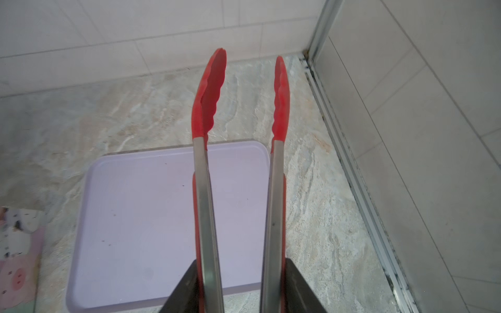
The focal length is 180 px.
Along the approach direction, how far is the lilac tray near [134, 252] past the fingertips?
16.5 centimeters.
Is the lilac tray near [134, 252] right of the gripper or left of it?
Left.
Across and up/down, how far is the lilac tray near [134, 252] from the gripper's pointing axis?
19.3 centimeters to the left / 18.6 centimeters down.
